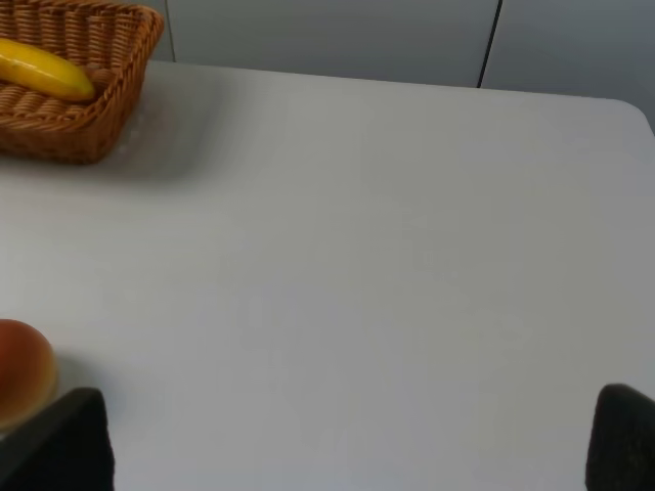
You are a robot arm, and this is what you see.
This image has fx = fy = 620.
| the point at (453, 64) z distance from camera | 71.7 centimeters |
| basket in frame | yes |
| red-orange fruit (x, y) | (20, 374) |
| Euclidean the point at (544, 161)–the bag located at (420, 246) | no bag visible |
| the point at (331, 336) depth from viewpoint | 43.4 centimeters |
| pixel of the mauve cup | mauve cup not found |
